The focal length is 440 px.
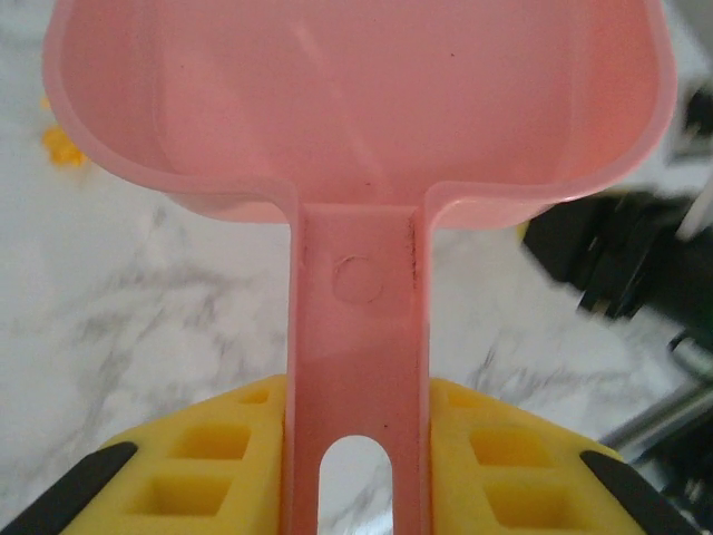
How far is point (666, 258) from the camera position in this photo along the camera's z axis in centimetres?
21.7

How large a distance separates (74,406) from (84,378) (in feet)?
0.054

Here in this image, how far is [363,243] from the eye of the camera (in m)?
0.085

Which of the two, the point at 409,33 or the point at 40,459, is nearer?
the point at 409,33

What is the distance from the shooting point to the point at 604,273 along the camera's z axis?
22.3 cm

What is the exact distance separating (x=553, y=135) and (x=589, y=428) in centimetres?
30.0

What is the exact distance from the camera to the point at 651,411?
35.5 cm

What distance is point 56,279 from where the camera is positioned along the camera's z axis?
0.904 ft

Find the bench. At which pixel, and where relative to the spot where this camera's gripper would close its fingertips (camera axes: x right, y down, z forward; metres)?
(145, 301), offset (-0.139, -0.006, 0.190)

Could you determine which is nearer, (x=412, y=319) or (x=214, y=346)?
(x=412, y=319)

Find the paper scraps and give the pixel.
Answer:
[56,145]

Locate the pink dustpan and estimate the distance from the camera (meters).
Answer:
(357,100), 0.121 meters

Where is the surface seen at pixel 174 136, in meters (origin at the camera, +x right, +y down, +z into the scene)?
(-0.049, -0.035, 0.117)

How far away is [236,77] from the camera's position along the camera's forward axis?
12.0 centimetres

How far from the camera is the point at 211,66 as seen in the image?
0.120m

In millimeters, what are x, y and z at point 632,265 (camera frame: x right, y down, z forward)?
(136, 0, 211)

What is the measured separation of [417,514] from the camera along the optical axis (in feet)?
0.249

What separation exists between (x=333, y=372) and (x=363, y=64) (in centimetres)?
8.7

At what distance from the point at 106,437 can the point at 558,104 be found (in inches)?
11.29

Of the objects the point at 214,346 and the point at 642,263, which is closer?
the point at 642,263
